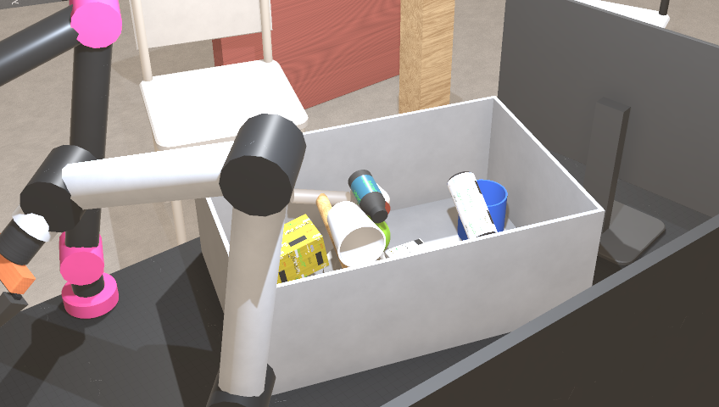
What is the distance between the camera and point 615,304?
1.338 metres

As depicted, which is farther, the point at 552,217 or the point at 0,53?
the point at 552,217

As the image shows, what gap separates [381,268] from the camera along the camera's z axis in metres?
1.465

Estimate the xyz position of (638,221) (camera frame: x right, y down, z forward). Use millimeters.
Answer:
(545, 36, 1885)

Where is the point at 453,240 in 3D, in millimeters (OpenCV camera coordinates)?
(180, 71, 1853)

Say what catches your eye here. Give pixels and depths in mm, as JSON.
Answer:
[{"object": "can", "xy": [470, 205], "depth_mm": 1731}, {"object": "cup", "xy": [359, 240], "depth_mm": 1660}]

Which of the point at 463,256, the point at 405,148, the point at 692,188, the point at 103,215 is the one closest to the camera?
the point at 463,256

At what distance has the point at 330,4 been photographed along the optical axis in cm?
355.0

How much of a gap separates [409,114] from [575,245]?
42.0cm

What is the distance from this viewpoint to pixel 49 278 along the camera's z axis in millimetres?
2922

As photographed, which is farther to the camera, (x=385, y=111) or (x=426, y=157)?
(x=385, y=111)

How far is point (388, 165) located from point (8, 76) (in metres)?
0.753

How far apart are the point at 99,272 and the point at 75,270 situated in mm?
41

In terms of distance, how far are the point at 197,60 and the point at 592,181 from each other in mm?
2574

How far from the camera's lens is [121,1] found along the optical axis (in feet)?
14.946

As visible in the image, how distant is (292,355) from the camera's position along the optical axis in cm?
150.4

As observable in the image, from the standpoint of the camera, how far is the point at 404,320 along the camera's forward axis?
5.075 feet

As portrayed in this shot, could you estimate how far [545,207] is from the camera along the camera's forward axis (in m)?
1.746
